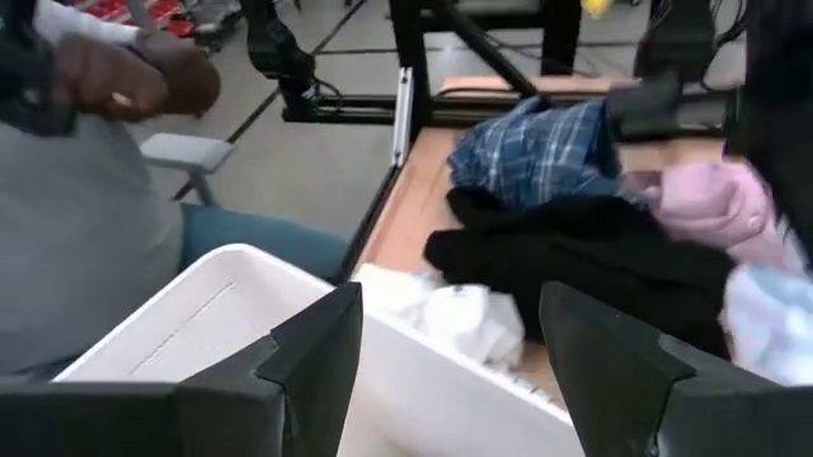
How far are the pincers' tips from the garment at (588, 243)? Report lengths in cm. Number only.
32.4
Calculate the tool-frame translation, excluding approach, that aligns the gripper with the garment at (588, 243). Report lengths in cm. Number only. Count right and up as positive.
15.7, -9.2
